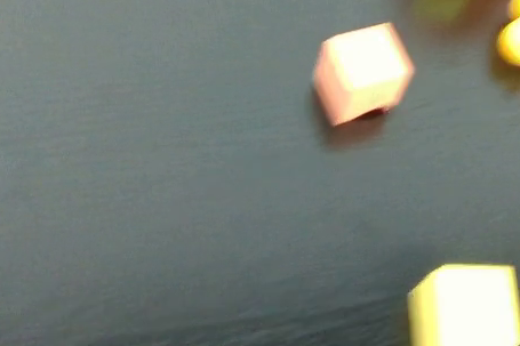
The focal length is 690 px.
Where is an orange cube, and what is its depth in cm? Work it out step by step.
Location: (364, 70)
Endpoints: (350, 31), (374, 110)
Size in pixels = √((374 − 350)² + (110 − 31)²) = 83 px
Physical size ≈ 5.0 cm
Distance = focal length × physical size / size in pixels = 690 × 5.0 / 83 = 41.6 cm
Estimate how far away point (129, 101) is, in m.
0.404
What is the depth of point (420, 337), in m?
0.349
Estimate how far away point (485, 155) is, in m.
0.424
